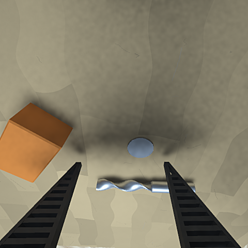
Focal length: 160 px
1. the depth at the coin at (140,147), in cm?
12.2
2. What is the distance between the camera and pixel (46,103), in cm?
10.8
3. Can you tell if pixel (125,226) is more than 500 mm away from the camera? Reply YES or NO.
NO
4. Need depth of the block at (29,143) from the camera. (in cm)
9.8
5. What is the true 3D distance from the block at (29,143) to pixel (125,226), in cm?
16.6
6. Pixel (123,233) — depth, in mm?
212
